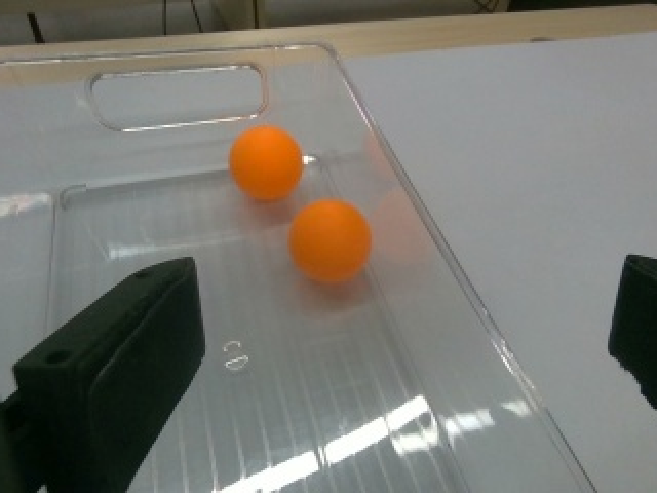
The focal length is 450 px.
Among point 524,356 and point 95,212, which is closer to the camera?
point 524,356

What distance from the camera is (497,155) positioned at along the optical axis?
30.7 cm

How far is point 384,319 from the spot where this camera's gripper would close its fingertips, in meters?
0.113

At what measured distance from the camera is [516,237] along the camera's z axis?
261mm

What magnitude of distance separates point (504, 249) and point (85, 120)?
0.276 m

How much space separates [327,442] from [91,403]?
0.463 feet

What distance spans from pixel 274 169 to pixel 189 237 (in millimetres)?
59

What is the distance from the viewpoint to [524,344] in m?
0.217

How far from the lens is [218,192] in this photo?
26.8cm

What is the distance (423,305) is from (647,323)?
159mm

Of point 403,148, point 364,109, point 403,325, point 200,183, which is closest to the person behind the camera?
point 364,109

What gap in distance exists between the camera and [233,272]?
0.765ft

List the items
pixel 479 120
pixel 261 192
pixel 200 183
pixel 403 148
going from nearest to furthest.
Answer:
pixel 261 192 < pixel 200 183 < pixel 403 148 < pixel 479 120

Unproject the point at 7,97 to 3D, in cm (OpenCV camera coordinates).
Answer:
(-20.5, -9.6, 30.0)

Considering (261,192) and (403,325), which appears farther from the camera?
(261,192)

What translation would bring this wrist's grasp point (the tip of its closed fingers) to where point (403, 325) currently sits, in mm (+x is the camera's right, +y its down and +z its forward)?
(19, 32, 107)

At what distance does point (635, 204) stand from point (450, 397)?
0.201 metres

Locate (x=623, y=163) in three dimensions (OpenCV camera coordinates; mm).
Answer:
(218, -62, 312)

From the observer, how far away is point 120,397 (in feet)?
0.218

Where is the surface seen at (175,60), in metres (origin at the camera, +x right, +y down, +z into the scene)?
(-0.073, -0.089, 0.219)

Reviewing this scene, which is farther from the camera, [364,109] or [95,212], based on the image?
[95,212]

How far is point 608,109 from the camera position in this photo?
355 mm

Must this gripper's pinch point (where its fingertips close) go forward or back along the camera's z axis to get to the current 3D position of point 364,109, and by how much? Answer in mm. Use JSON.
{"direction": "forward", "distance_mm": 86}

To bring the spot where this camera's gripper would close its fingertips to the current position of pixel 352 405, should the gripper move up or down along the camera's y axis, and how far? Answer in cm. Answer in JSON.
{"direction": "down", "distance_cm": 6.2}

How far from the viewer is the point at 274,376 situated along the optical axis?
200mm

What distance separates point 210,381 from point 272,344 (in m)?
0.031

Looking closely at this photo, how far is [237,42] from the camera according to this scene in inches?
16.21
